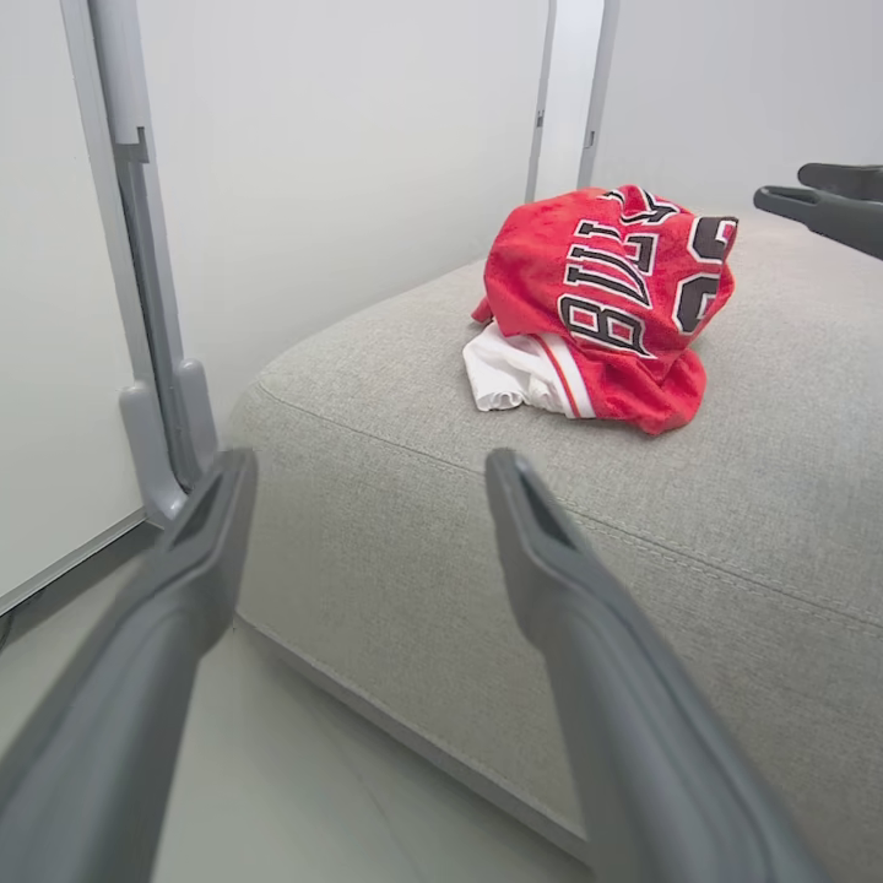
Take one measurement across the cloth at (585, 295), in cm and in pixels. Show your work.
Actual size ≈ 14.3 cm
Edge pixels: (485, 267), (701, 328)
Apparent size = √((701 - 485)² + (328 - 267)²) = 224 px
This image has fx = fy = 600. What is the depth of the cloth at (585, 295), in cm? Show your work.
Distance = focal length × actual size / apparent size = 600 × 14.3 / 224 = 38.3 cm
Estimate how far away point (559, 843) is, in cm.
42.6
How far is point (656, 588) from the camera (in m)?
0.304
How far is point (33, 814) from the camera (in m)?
0.052
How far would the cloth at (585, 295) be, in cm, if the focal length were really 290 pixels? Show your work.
Distance = focal length × actual size / apparent size = 290 × 14.3 / 224 = 18.5 cm
